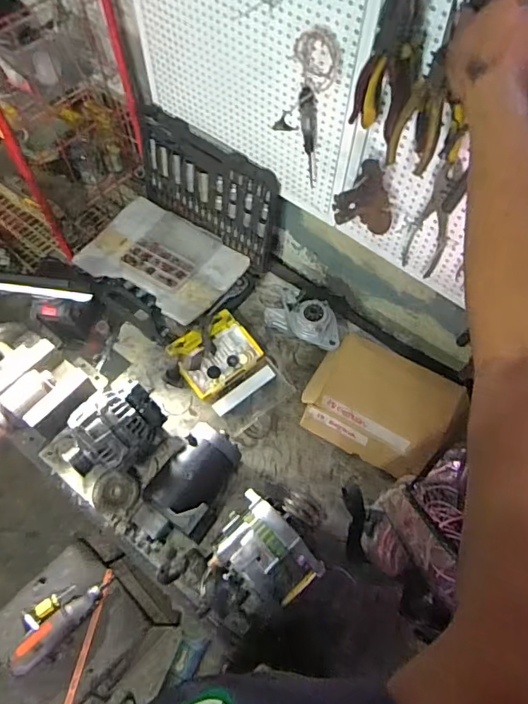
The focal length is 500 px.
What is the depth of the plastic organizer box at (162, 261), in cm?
125.1
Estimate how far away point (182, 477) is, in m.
0.93
